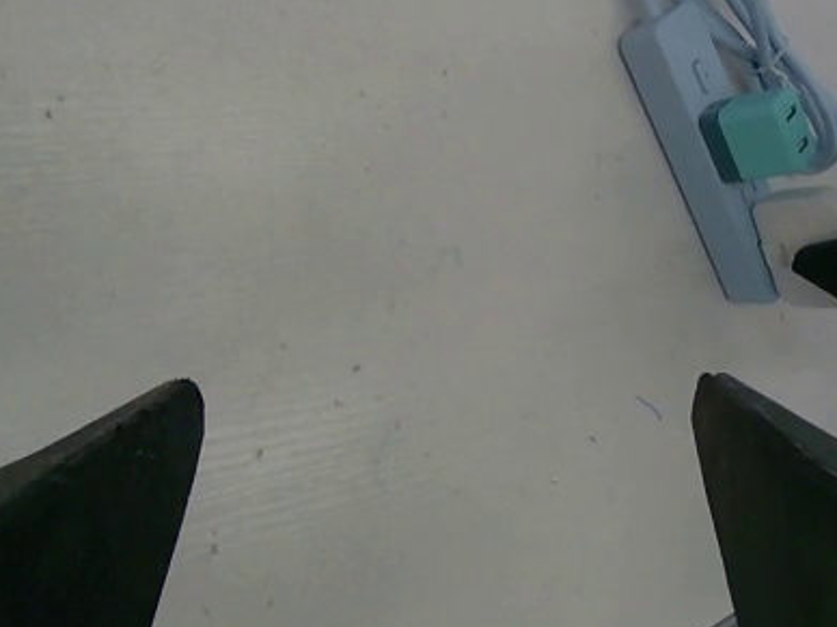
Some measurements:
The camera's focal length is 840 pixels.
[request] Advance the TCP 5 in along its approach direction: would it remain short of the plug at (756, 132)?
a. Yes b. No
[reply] a.
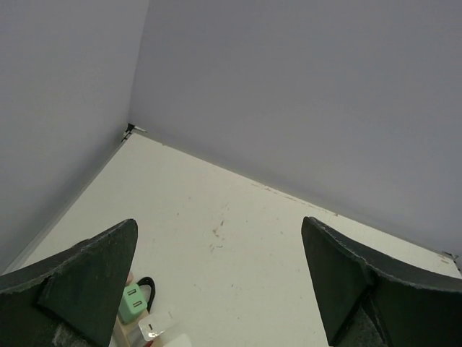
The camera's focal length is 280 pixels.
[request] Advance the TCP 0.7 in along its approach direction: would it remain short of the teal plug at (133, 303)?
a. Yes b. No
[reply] a.
